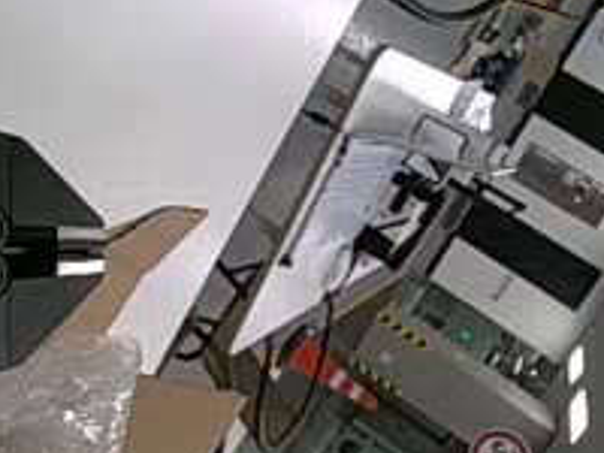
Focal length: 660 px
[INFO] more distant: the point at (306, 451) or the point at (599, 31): the point at (306, 451)
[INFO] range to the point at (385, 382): 27 feet
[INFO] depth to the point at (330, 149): 3 feet
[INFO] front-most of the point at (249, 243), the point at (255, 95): the point at (255, 95)
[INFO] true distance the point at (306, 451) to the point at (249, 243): 28 feet
